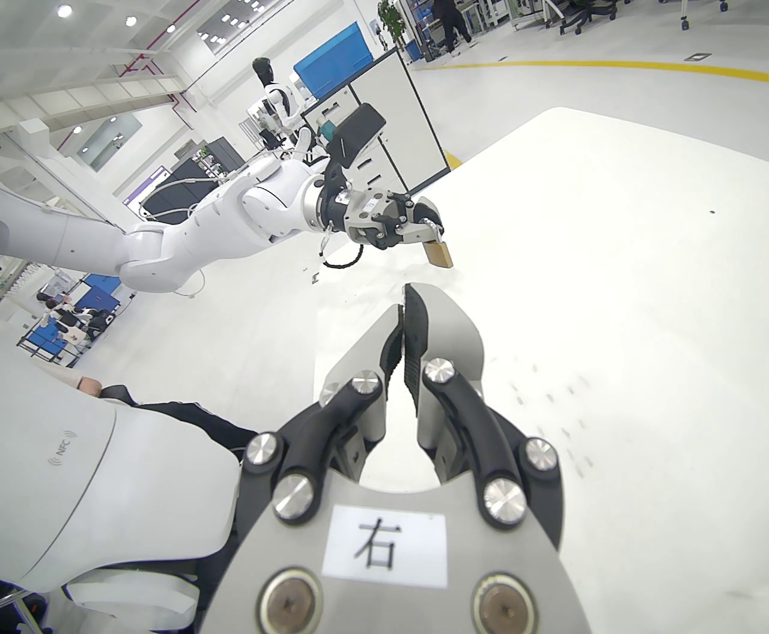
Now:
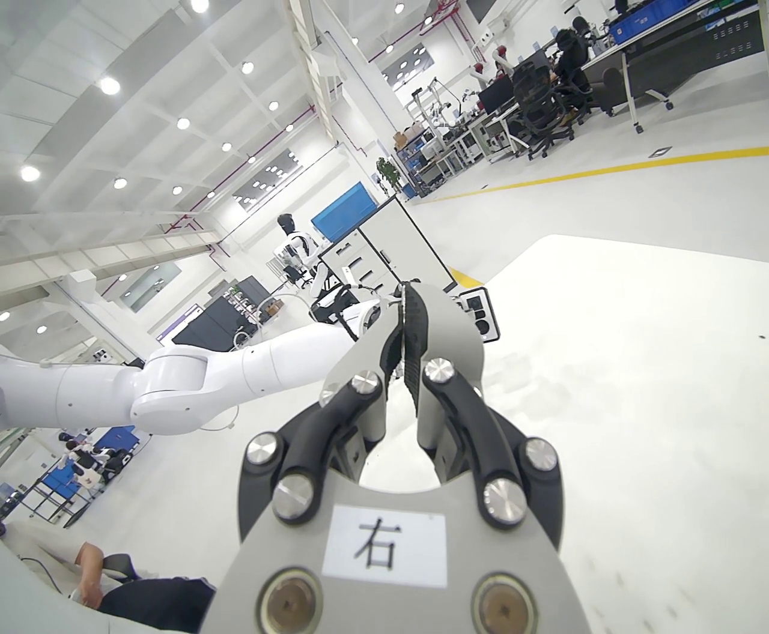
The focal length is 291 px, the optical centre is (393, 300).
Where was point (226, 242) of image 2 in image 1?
[191, 93]
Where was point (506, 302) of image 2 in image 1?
[495, 170]
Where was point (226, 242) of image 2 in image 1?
[191, 92]
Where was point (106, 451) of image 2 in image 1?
[87, 311]
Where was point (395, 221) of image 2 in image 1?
[393, 83]
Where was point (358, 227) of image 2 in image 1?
[349, 83]
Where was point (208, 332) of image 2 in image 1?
[179, 198]
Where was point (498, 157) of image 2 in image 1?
[526, 23]
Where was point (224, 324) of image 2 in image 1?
[196, 191]
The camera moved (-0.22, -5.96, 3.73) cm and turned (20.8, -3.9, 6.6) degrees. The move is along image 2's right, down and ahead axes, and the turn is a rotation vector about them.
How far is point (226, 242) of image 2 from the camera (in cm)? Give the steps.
Same point in image 1: (191, 92)
Lens distortion: too large to triangulate
Estimated depth ~ 572.1 cm
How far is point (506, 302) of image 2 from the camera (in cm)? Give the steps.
Same point in image 1: (495, 170)
Lens distortion: small
With the camera's turn undone = (495, 170) rotated by (-20.8, 3.9, -6.6) degrees = (498, 271)
Parallax in y = 271 - 302 = -31 px
Pixels from centre = 271 - 300 = -29 px
Depth = (focal length * move down - pixels from centre * move ahead) / parallax = (291 * (-5.96) - (-29) * 3.73) / (-31) = (-1734.36 - (-108.17)) / (-31) = -1626.19 / (-31) = 52.5 cm
